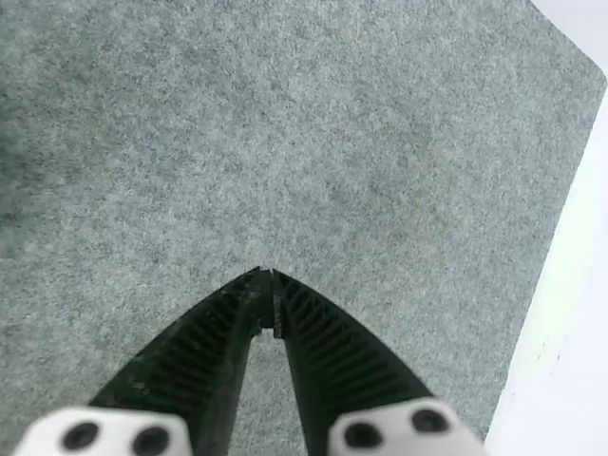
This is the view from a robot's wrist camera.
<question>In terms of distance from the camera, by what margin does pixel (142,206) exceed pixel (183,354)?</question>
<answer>131 mm</answer>
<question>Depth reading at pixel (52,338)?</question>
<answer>213 mm</answer>
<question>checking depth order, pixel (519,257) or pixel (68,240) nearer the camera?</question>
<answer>pixel (68,240)</answer>
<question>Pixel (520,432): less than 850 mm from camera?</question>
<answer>yes</answer>
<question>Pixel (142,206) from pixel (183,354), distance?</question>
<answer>147 mm</answer>
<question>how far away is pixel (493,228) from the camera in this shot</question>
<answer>333 mm</answer>
